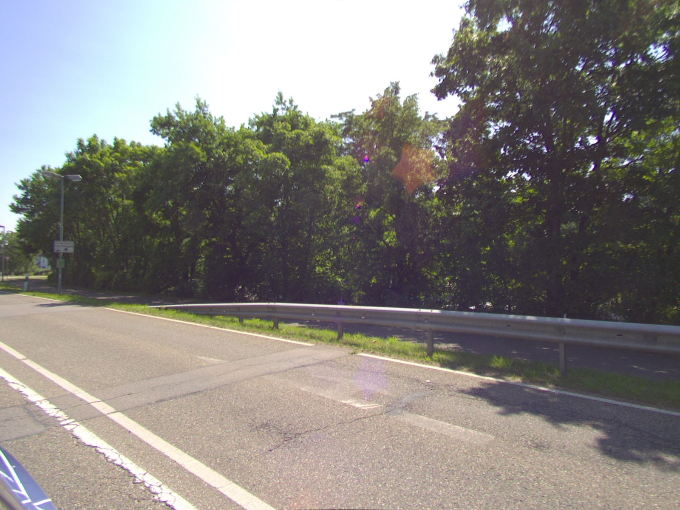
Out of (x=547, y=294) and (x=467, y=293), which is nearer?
(x=547, y=294)

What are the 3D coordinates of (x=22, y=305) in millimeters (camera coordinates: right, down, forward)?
(-11093, 1720, 14942)

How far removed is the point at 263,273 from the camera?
20.3 m

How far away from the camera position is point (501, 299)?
1152cm

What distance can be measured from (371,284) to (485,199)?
20.1 ft

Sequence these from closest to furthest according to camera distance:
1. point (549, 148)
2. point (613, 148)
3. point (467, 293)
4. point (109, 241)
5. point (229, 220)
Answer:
1. point (613, 148)
2. point (549, 148)
3. point (467, 293)
4. point (229, 220)
5. point (109, 241)

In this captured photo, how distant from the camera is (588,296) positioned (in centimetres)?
1020

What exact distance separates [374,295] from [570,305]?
6.49 metres

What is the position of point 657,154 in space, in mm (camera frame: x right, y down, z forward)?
(9506, -2940, 12583)

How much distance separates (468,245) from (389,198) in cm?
390

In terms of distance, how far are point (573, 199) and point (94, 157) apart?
29219 millimetres

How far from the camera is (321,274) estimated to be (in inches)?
673

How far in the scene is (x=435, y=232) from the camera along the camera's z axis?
13.0 m

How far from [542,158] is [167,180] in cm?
1888

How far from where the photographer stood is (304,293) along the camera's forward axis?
697 inches

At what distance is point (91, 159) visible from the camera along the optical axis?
29017 mm

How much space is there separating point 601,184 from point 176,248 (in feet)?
67.4

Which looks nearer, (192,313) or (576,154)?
(576,154)

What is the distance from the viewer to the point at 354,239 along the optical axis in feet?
49.5

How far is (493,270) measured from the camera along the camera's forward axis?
11849 millimetres

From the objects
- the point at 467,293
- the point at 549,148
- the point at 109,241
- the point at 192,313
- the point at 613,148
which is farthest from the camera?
the point at 109,241

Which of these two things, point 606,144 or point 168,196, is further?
point 168,196

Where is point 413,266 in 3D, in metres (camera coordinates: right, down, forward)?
(2.62, 0.39, 15.15)
